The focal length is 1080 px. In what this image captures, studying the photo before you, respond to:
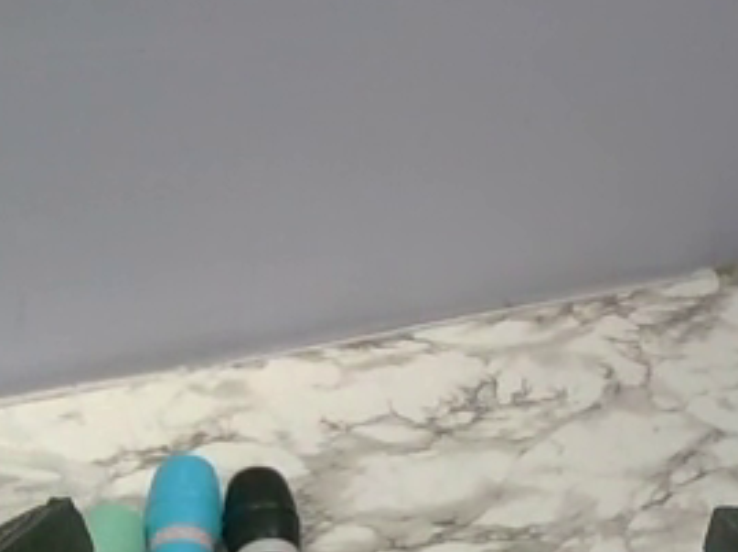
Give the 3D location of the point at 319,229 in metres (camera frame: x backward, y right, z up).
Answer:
(-0.790, -0.035, 0.032)

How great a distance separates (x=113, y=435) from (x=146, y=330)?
8.4 centimetres

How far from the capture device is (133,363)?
0.779m

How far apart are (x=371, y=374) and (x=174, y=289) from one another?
0.159 m

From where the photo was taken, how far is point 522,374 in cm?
83.4

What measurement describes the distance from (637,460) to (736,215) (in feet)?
1.132

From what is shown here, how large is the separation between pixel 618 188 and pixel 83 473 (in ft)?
1.624

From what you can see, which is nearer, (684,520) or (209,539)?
(209,539)

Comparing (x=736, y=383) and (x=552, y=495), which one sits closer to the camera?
(x=552, y=495)

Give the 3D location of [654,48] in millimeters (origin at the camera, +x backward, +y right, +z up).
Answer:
(-844, 222, 176)

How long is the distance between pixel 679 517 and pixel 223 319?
1.162ft

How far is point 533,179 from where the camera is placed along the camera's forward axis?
86.2 cm

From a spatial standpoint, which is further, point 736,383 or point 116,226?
point 736,383

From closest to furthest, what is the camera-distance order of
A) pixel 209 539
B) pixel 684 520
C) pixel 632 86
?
pixel 209 539, pixel 684 520, pixel 632 86

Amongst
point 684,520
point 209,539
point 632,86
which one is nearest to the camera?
point 209,539

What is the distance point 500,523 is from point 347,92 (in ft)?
0.999

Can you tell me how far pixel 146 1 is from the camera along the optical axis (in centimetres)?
64.7

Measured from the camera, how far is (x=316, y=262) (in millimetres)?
805

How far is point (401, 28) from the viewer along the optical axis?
733 mm

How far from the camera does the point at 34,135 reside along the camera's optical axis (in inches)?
25.97

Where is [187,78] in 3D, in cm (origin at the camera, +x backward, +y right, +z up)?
(-68.5, -10.9, 11.9)

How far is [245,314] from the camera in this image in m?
0.802

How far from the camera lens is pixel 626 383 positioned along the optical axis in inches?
33.28
